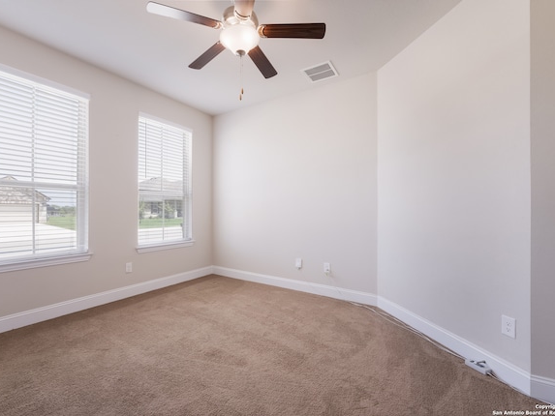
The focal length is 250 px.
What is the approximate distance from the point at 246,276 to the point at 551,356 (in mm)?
3244

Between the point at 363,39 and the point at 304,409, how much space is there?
3.00 meters

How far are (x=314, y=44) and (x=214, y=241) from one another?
3277 millimetres

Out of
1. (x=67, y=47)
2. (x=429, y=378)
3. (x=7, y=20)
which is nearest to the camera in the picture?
(x=429, y=378)

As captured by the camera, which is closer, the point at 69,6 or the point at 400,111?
the point at 69,6

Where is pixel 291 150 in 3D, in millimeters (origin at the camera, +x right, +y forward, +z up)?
(185, 3614, 830)

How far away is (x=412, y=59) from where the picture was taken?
2.51 metres

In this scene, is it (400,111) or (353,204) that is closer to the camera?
(400,111)

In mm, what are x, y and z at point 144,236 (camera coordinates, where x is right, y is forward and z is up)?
(-1848, 3387, -396)

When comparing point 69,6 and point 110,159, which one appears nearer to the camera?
point 69,6

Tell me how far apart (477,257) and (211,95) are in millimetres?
3540

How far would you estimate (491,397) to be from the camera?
5.18 feet

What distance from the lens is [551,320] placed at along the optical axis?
1556 millimetres

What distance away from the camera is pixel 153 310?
9.02 ft

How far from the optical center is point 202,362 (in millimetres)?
1844

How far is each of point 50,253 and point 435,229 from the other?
375 cm

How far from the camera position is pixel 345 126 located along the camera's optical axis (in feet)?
10.5

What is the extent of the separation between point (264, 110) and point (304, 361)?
331 cm

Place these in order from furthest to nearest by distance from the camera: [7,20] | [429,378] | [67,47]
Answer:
[67,47] → [7,20] → [429,378]

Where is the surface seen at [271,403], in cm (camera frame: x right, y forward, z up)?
(-4, 146, -115)

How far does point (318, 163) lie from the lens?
11.1 ft

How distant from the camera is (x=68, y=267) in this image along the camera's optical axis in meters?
2.57

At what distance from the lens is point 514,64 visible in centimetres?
169
